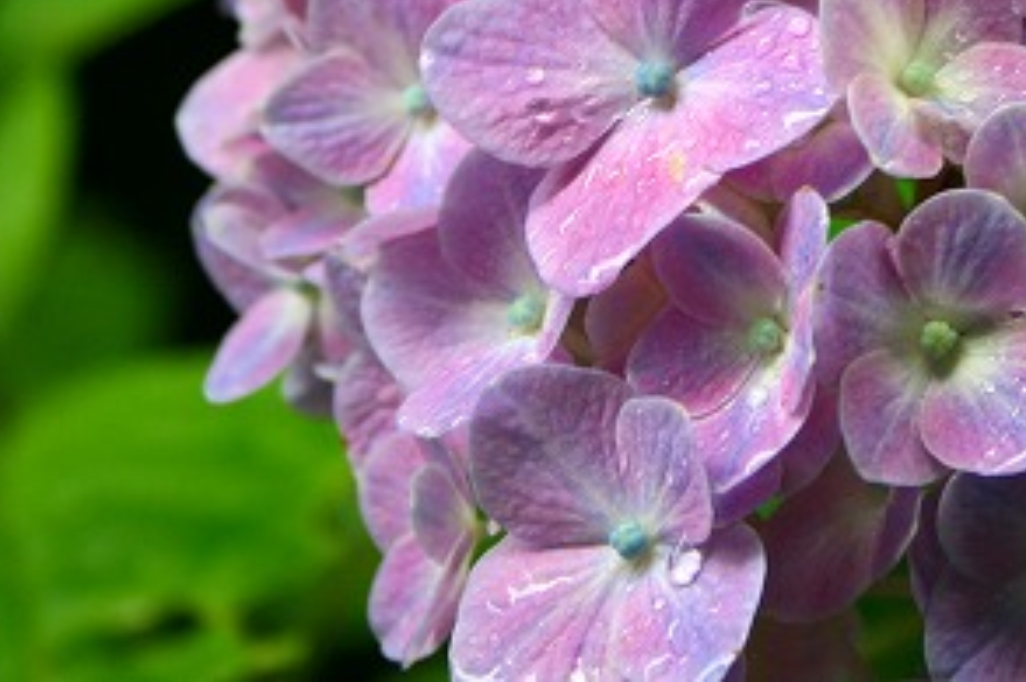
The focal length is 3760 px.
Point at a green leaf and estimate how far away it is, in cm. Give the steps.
Location: (173, 512)
Edge pixels: (5, 501), (355, 519)
Size in pixels = √((355 − 5)² + (519 − 501)²) = 350 px
True size ≈ 4.1 cm
Distance = focal length × true size / size in pixels = 3760 × 4.1 / 350 = 44.0 cm
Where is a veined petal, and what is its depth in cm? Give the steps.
Location: (527, 71)
Edge pixels: (425, 36), (632, 103)
Size in pixels = √((632 − 425)² + (103 − 36)²) = 218 px
True size ≈ 1.8 cm
Distance = focal length × true size / size in pixels = 3760 × 1.8 / 218 = 31.0 cm
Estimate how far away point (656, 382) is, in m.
0.31
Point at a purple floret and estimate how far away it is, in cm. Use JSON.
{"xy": [625, 78], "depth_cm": 31.8}
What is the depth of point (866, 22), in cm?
31.2
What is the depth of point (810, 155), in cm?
31.5
